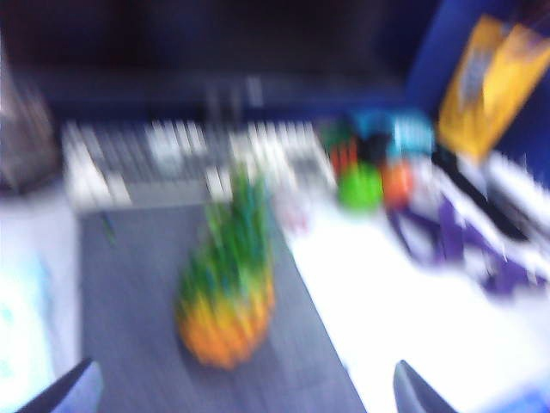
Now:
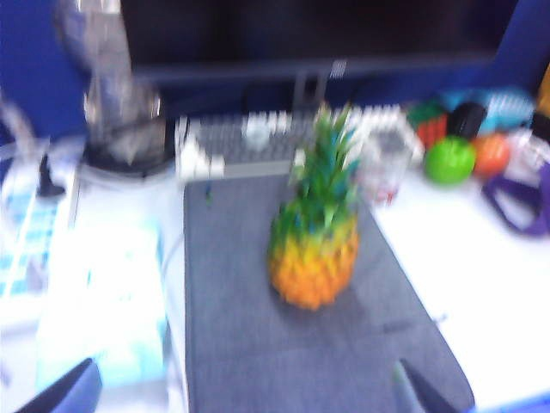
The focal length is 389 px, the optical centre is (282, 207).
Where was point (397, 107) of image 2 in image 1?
[310, 127]
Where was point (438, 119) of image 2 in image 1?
[351, 146]
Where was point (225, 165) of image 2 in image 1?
[131, 193]
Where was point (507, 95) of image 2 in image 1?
[411, 123]
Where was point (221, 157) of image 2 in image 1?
[124, 183]
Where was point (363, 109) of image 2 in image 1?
[276, 129]
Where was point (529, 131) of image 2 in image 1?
[430, 158]
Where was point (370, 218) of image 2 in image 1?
[286, 252]
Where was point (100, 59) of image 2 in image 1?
out of view
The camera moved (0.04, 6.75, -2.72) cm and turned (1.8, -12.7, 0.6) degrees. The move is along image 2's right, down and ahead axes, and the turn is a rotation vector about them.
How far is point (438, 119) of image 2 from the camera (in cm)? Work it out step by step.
Match in image 1: (351, 146)
Lens distortion: small
With the camera's turn undone = (351, 146) rotated by (-1.8, 12.7, -0.6) degrees = (444, 154)
Disparity in y = 154 - 119 = 35 px
Pixels from centre = 154 - 207 = -53 px
Depth = (focal length * move down - pixels from centre * move ahead) / disparity = (389 * 6.75 - (-53) * (-2.72)) / 35 = (2625.75 - 144.16) / 35 = 2481.59 / 35 = 70.9 cm
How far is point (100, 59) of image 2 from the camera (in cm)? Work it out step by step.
Match in image 1: out of view, so can't triangulate
Depth by eye ≈ 54.8 cm
